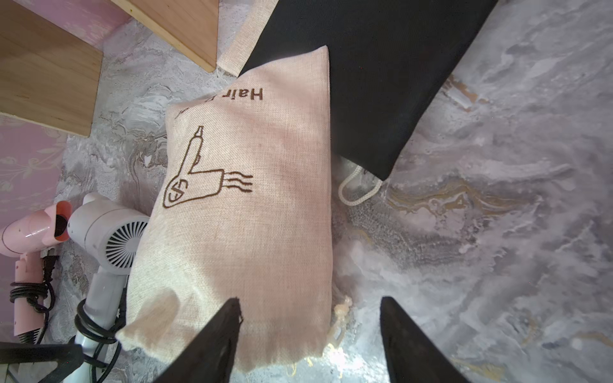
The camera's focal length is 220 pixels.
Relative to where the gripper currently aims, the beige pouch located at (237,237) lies 4.4cm to the left and 0.4cm up.
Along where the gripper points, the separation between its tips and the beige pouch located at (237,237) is 4.3cm.
